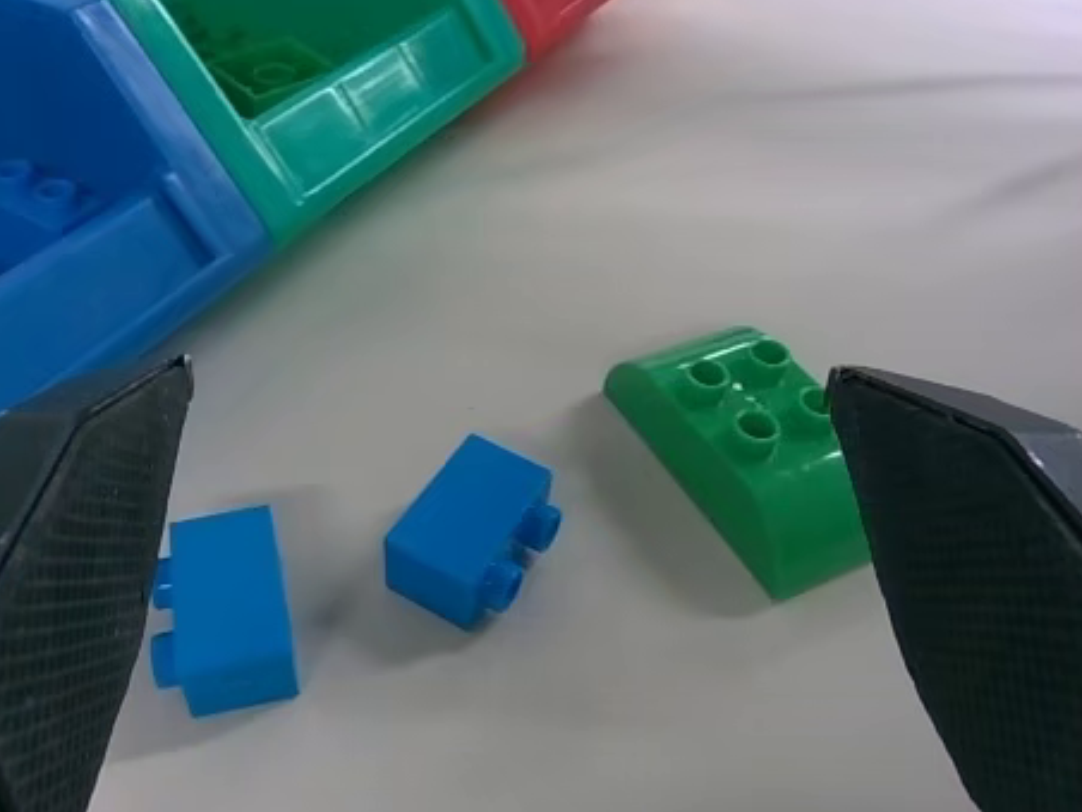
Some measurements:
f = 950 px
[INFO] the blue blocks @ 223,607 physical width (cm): 2
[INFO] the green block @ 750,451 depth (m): 0.19
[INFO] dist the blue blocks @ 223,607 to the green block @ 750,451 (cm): 10
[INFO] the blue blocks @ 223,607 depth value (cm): 16
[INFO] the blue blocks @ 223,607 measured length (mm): 35
